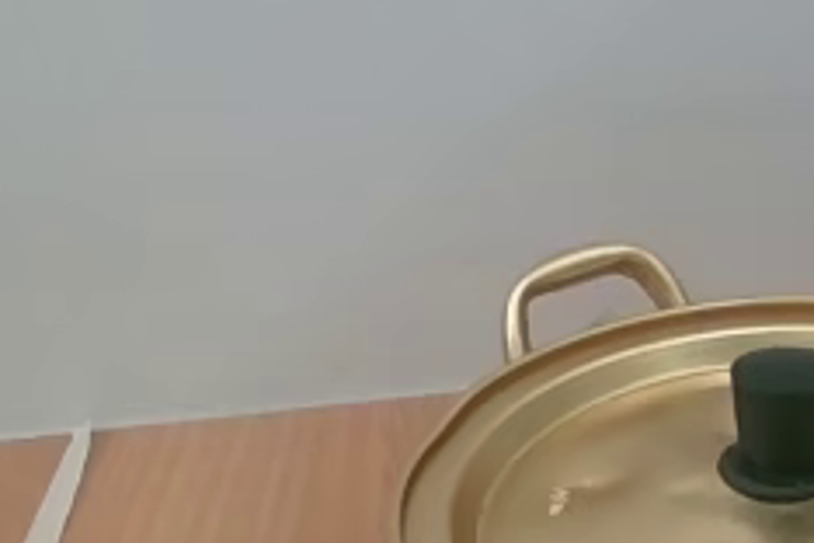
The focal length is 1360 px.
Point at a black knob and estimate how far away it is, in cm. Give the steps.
Pixel: (787, 461)
Endpoints: (786, 349), (786, 502)
Size in pixels = 502 − 349 = 153 px
Actual size ≈ 3.1 cm
Depth = focal length × actual size / size in pixels = 1360 × 3.1 / 153 = 27.6 cm
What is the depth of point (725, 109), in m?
0.457
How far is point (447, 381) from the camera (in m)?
0.499
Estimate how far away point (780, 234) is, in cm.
48.3
